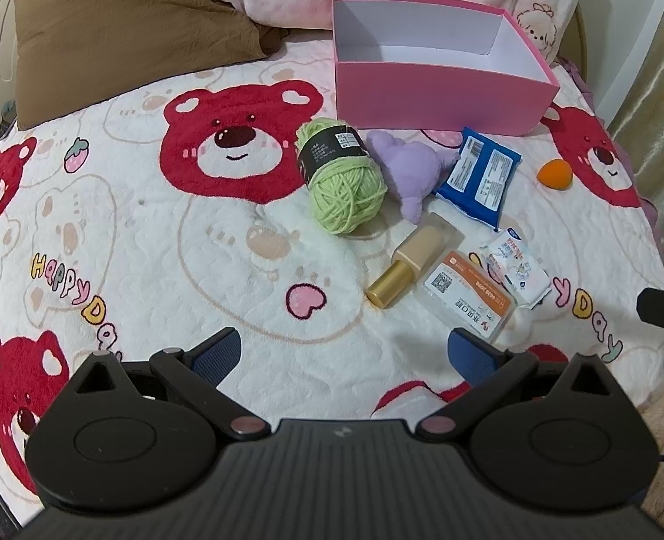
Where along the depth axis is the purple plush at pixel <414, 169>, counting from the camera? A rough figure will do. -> 323mm
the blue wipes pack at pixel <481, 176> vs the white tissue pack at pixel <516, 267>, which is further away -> the blue wipes pack
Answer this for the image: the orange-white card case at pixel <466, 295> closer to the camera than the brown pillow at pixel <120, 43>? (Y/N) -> Y
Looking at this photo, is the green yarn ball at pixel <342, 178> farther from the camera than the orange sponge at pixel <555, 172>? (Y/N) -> N
